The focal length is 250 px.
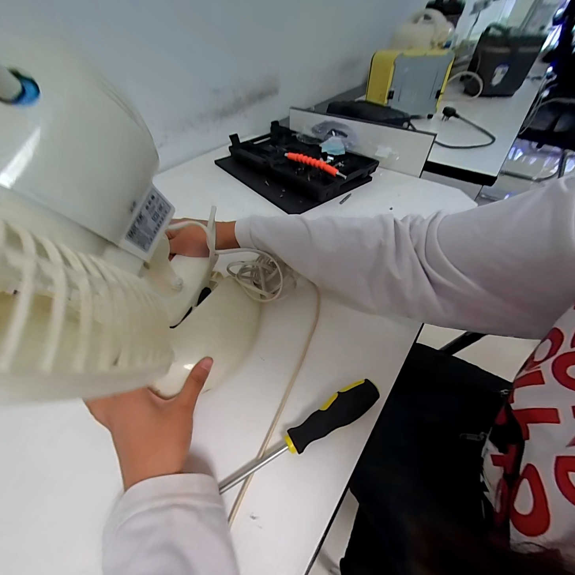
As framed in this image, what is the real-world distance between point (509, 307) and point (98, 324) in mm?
325

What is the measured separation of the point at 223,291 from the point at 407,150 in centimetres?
55.6

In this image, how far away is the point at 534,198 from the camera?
0.651ft

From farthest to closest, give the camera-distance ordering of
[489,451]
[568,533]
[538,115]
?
[538,115]
[489,451]
[568,533]

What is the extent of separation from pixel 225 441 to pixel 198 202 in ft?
1.803

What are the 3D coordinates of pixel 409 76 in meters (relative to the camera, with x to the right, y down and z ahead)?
(0.362, -0.625, 0.752)

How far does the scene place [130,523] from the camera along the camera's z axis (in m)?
0.165

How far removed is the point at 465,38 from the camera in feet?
3.894

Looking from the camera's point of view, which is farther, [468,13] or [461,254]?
[468,13]

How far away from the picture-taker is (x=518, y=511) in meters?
0.169

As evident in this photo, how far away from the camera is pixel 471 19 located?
1130mm

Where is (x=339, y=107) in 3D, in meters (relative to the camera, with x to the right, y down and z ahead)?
(0.148, -0.517, 0.728)

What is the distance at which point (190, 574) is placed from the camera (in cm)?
16.4

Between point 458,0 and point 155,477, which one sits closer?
point 155,477

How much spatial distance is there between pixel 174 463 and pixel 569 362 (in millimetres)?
291

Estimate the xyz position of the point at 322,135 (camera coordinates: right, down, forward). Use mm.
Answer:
(88, -388, 646)

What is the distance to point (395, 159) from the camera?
607 mm

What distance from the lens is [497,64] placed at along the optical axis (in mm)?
932

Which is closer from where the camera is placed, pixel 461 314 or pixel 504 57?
pixel 461 314

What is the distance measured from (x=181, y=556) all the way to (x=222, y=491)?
0.192 ft

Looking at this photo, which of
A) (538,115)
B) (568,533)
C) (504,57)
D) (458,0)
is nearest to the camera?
(568,533)

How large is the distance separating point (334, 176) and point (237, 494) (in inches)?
21.86

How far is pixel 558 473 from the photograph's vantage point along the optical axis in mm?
151
